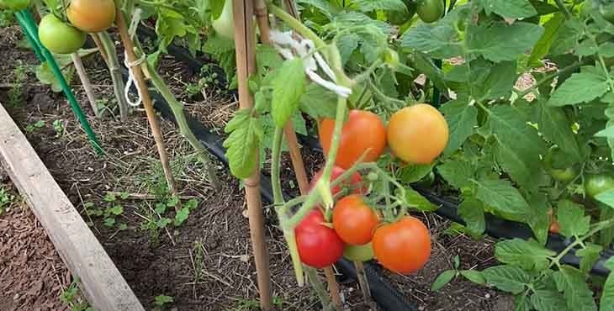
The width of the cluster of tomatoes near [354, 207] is 0.4 ft.
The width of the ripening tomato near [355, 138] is 0.2 ft.
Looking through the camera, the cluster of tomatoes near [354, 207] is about 3.2 ft away.
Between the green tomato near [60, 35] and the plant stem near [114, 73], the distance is 0.9 ft.
